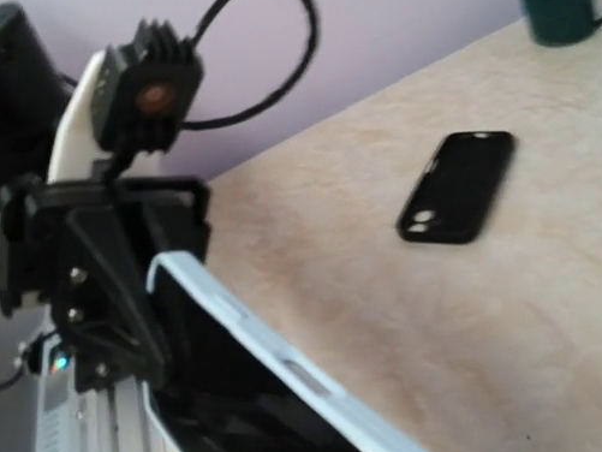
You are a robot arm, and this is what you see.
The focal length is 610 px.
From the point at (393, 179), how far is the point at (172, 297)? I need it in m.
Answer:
0.431 m
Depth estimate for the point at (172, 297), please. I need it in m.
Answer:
0.217 m
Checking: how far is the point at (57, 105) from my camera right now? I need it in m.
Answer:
0.304 m
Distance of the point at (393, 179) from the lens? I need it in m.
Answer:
0.618 m
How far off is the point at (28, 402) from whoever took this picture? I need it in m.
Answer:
0.568 m
